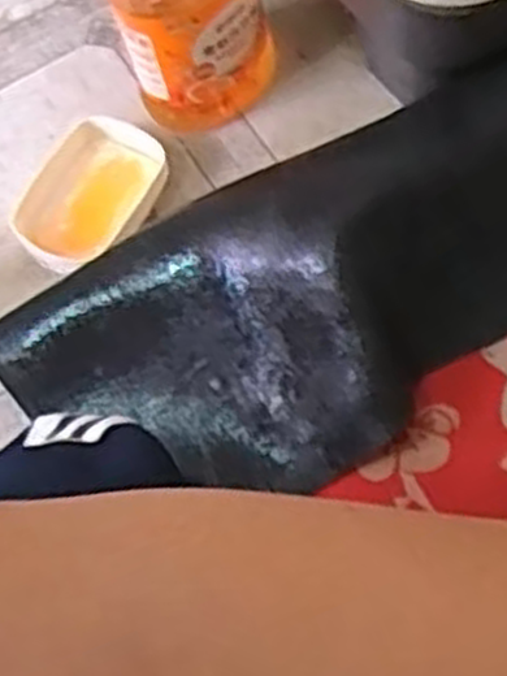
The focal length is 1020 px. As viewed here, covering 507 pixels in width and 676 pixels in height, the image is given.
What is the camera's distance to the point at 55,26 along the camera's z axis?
89.8cm

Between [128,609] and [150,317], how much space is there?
1.796ft

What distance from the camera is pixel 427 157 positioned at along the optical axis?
27.33 inches

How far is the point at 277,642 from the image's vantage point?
0.211 m

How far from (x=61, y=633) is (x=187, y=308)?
54.1 cm

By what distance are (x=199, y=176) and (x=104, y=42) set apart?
16.9cm

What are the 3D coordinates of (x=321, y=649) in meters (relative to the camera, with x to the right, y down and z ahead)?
(0.014, 0.065, 0.215)

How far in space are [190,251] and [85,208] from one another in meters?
0.116

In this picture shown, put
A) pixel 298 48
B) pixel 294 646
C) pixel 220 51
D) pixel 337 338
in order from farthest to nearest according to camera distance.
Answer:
1. pixel 298 48
2. pixel 220 51
3. pixel 337 338
4. pixel 294 646

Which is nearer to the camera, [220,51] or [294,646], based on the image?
[294,646]

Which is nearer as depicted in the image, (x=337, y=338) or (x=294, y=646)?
(x=294, y=646)

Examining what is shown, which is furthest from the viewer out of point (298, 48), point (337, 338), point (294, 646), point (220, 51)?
point (298, 48)

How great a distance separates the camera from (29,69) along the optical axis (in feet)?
2.900

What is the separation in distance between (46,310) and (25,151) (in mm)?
155

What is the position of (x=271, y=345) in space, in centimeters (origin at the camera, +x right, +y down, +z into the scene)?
(1.3, 0.5, 70.8)

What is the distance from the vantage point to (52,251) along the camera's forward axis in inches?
30.75

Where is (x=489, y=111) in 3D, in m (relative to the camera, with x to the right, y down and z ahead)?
(0.164, -0.158, 0.696)

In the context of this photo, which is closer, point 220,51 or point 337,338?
point 337,338

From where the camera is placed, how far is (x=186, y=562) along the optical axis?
0.210m

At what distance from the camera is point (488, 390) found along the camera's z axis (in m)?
0.724

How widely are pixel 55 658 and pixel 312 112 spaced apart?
0.701 meters

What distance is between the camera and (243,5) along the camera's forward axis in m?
0.738

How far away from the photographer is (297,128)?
2.750 feet
